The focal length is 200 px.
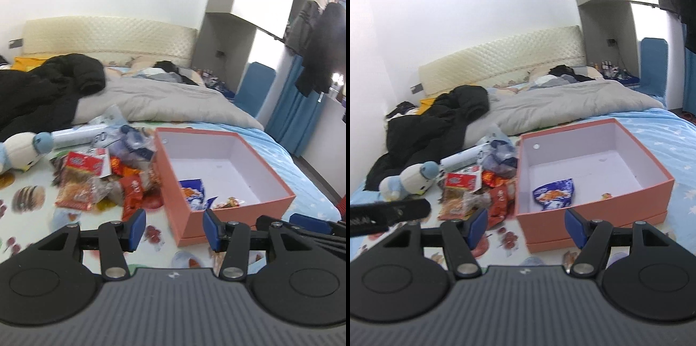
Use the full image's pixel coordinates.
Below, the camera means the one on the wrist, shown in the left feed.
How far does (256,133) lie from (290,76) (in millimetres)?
1700

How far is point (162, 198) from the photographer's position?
530mm

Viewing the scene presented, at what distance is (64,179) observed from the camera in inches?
18.87

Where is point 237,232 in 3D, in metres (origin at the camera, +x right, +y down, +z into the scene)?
(0.032, 0.030, 0.092)

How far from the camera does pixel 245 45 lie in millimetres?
1688

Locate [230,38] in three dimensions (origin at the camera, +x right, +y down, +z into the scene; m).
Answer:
(0.663, -1.536, 1.824)

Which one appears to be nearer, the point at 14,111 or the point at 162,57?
the point at 14,111

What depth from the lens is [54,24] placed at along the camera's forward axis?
122.9cm

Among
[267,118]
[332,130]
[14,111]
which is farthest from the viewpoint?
[267,118]

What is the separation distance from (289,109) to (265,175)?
2.113 m

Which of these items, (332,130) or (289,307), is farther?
(332,130)

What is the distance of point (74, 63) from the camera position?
773mm

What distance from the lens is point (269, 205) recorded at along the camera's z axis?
421mm

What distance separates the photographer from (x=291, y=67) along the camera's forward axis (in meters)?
1.902

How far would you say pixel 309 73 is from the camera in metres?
1.084

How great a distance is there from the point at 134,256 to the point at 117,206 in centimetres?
14.7

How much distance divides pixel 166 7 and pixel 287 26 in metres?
1.343
